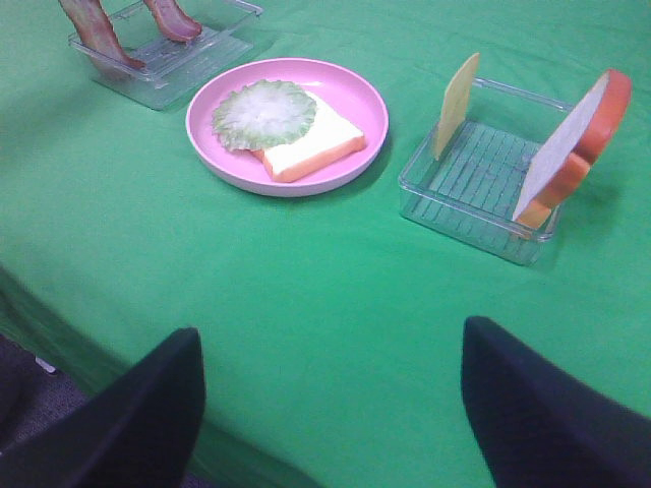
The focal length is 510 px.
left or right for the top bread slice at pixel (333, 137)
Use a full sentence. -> In the photo, the top bread slice at pixel (333, 137) is found to the right of the gripper.
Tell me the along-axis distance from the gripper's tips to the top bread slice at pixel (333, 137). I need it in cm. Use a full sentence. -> In the gripper's forward direction, the gap from the tips to the top bread slice at pixel (333, 137) measures 40.7 centimeters.
